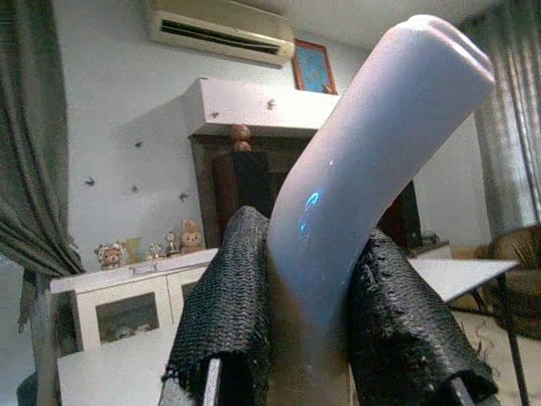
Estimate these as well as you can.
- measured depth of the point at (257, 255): 0.074 m
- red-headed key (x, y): Not visible
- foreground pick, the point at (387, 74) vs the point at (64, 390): The point at (387, 74)
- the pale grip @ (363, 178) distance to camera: 0.069 m
